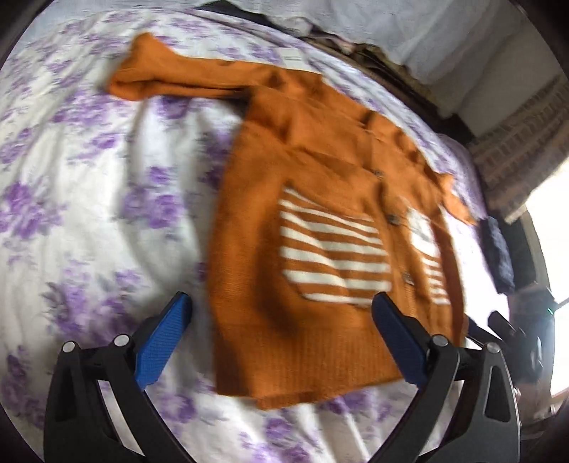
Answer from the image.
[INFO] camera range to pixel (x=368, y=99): 35.6 cm.
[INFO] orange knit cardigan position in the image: (x=302, y=199)
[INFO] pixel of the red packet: No red packet in view.
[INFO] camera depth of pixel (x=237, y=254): 11.8 cm.
